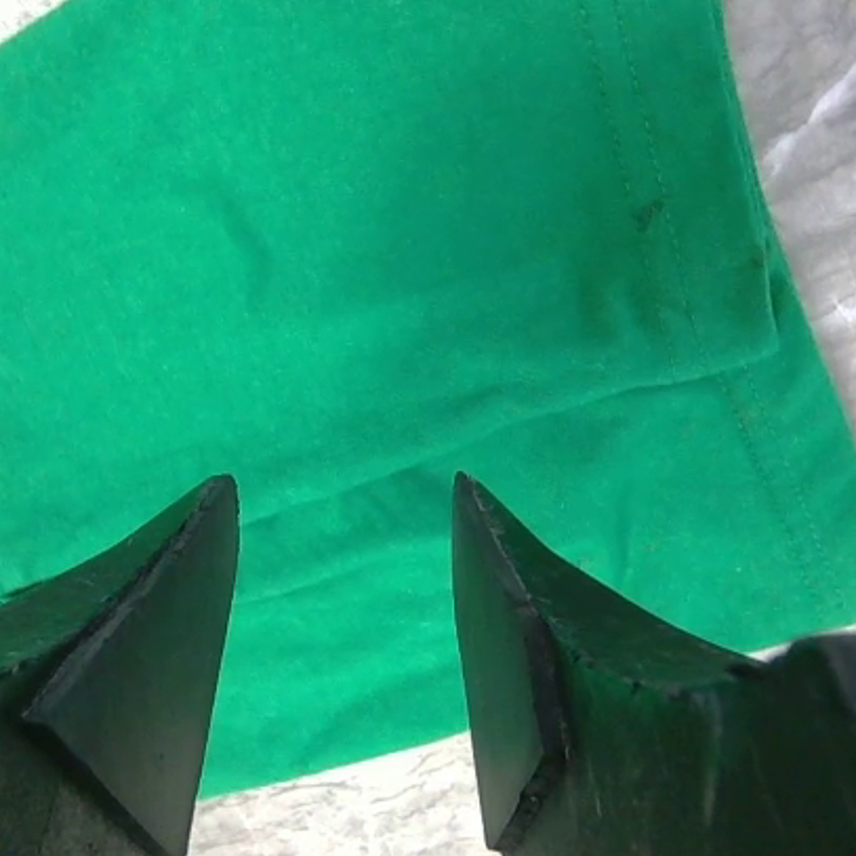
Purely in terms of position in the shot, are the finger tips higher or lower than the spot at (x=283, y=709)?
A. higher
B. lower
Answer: A
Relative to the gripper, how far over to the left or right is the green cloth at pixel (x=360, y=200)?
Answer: 3 mm right
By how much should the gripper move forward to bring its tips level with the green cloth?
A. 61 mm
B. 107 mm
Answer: A
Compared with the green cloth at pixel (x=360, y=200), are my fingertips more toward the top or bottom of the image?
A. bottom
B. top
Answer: A
